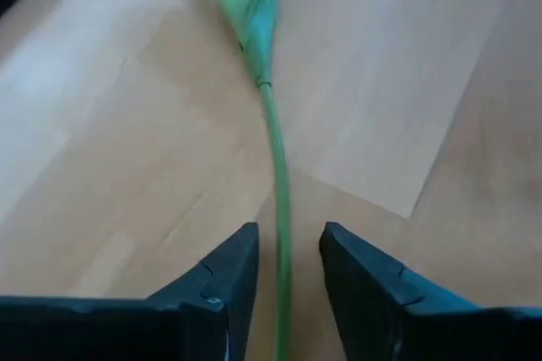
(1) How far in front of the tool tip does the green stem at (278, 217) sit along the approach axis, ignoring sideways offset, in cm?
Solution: 1.0 cm.
